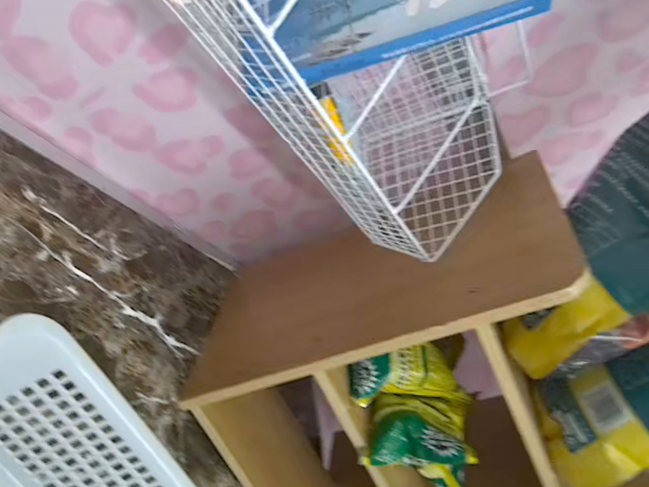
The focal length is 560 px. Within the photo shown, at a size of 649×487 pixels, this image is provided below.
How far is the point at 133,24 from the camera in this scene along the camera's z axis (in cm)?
47.4

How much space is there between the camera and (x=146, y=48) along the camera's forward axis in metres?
0.498

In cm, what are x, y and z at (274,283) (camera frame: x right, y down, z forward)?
(-6.9, 4.9, 70.3)

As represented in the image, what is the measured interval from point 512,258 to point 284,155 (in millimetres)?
272

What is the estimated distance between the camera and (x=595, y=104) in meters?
0.709

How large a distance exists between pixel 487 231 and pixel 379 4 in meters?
0.276

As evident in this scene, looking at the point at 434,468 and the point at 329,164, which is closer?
the point at 329,164

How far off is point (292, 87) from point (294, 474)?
0.502 metres

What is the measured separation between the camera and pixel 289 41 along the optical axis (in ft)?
1.199

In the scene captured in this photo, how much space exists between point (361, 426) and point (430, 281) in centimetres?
15.1

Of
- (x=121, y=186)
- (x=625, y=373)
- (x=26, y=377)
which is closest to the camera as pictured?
(x=26, y=377)

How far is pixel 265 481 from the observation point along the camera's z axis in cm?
63.5

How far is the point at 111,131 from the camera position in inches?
22.23

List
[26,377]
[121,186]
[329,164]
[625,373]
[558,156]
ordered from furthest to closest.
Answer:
[558,156] → [121,186] → [625,373] → [329,164] → [26,377]

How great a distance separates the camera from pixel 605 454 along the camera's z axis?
514mm

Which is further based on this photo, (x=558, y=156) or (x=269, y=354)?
(x=558, y=156)

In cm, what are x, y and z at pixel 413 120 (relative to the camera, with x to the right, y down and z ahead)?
(8.4, -11.6, 60.0)

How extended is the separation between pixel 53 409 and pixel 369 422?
0.335m

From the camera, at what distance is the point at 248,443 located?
62.9cm

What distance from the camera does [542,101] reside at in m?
0.685

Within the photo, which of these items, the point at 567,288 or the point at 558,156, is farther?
the point at 558,156

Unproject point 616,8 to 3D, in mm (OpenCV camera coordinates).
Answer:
(268, -206, 597)

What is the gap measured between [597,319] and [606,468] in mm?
133
